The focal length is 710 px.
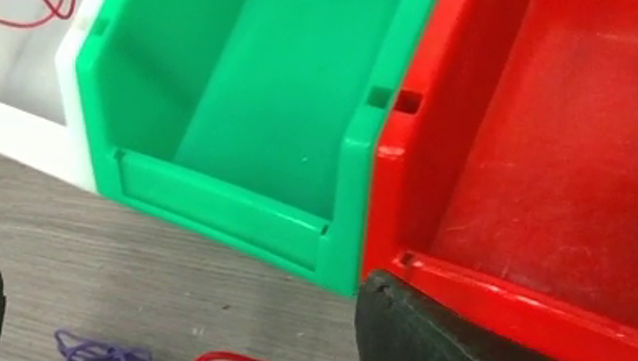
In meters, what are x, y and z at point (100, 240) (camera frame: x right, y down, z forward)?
(-0.103, 0.028, 0.323)

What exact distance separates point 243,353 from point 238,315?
0.016 meters

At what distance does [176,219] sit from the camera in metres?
0.278

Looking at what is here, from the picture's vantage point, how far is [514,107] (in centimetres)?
28.9

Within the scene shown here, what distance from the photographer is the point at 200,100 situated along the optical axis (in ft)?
1.072

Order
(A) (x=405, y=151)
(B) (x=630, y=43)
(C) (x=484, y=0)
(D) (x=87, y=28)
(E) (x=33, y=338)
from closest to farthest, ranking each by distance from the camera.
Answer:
1. (A) (x=405, y=151)
2. (C) (x=484, y=0)
3. (D) (x=87, y=28)
4. (B) (x=630, y=43)
5. (E) (x=33, y=338)

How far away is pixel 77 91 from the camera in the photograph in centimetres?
26.5

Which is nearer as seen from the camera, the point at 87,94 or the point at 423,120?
the point at 423,120

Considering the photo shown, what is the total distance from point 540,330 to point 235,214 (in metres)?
0.108

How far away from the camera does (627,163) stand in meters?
0.273

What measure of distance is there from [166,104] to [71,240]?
8.5 cm

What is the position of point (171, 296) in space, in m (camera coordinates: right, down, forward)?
(-0.065, 0.051, 0.305)

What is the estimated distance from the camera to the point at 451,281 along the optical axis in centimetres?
23.3

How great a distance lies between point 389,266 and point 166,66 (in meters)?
0.130

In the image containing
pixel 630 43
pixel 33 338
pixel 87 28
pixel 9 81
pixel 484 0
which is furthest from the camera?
pixel 9 81

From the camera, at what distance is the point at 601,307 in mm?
260

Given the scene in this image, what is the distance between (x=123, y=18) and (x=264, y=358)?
145 mm

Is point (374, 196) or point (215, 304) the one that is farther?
point (215, 304)

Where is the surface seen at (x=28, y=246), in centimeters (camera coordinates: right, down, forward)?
(-14.4, 3.3, 33.3)

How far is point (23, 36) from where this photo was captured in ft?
1.214

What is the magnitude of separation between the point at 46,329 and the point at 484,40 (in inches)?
8.87

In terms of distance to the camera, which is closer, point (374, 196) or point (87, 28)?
point (374, 196)

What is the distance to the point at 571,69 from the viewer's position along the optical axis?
0.944 ft
